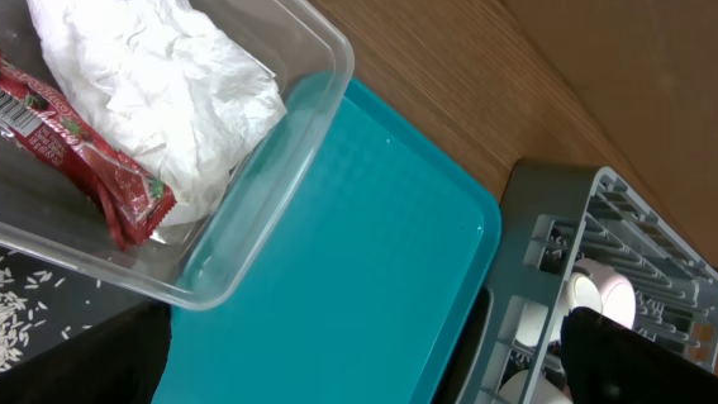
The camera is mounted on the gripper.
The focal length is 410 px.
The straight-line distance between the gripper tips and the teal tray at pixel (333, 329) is 0.317 metres.
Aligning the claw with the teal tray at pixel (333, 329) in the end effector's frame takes 0.033 metres to the left and 0.230 metres down.
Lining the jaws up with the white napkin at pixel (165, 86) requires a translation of 0.133 metres to the left and 0.008 metres up.
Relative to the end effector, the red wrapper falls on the left.
